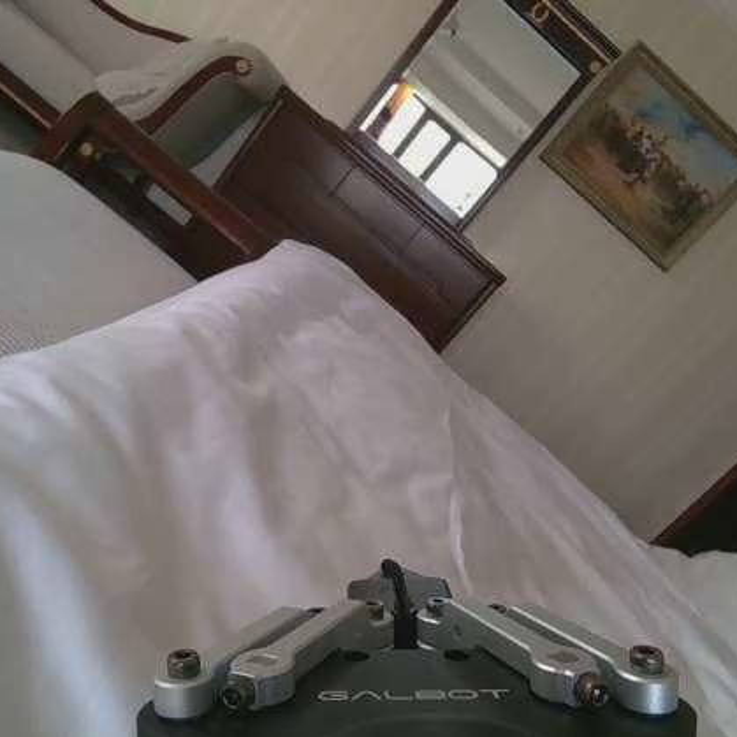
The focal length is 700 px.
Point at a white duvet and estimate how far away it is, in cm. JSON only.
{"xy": [67, 510], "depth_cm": 26.5}
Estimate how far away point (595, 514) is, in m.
1.203
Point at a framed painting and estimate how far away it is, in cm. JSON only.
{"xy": [655, 159], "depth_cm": 309.5}
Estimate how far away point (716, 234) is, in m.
3.178
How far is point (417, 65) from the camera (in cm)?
302.0
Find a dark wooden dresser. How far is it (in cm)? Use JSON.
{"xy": [299, 176], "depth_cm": 277.8}
